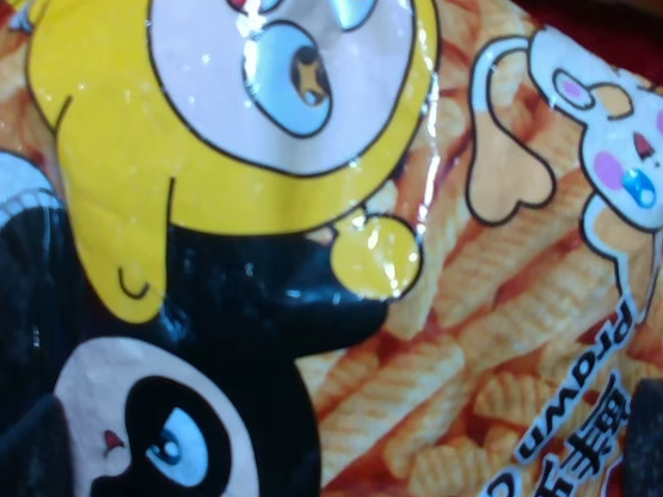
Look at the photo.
* **the surface at (272, 69) depth value:** 9.6 cm.
* **estimated depth of the surface at (337, 103):** 9.8 cm.
* **viewer distance to the surface at (249, 103):** 9.5 cm.
* **spatial distance the surface at (185, 270) to the surface at (81, 183):** 1.9 cm.
* **the surface at (337, 103) to the surface at (249, 103) dist:** 1.2 cm.
* **range to the surface at (348, 179):** 9.7 cm.
